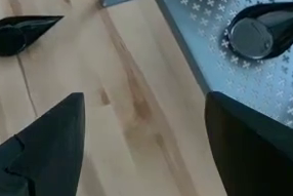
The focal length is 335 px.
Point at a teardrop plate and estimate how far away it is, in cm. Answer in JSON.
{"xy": [271, 30], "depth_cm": 29.1}
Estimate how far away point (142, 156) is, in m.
0.39
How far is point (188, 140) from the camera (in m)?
0.41
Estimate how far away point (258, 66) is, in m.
0.29
